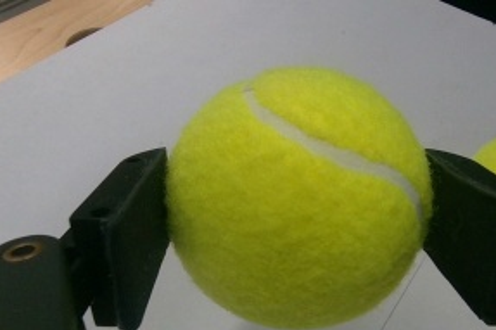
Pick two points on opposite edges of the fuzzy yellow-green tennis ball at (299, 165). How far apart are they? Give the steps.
Actual size ≈ 5.2 cm
Opposite edges: (299, 68), (299, 327)
Size in pixels = 327 - 68 = 259 px
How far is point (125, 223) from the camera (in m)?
0.07
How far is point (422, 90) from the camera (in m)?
0.29
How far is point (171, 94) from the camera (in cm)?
26.9
